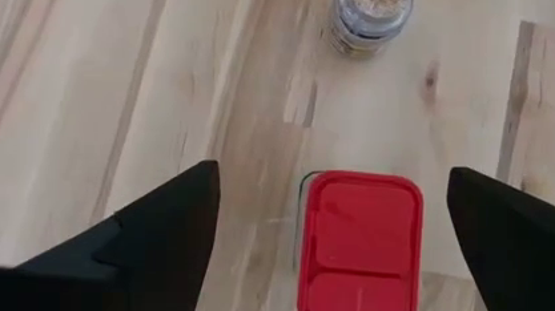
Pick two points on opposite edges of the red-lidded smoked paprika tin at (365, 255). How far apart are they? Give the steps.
Physical span ≈ 4.8 cm
Endpoints: (301, 252), (419, 259)
Span in pixels = √((419 − 301)² + (259 − 252)²) = 118 px
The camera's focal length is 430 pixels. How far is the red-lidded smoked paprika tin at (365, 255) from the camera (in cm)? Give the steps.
Distance = focal length × physical span / span in pixels = 430 × 4.8 / 118 = 17.5 cm
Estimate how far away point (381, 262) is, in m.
0.17
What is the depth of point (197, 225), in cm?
8.8
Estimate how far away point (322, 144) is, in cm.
25.9
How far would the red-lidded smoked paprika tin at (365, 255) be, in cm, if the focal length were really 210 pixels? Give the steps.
Distance = focal length × physical span / span in pixels = 210 × 4.8 / 118 = 8.5 cm
